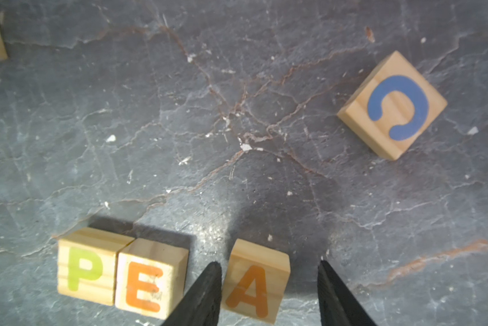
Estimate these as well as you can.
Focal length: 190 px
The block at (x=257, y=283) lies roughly 0.009 m from the fingertips.
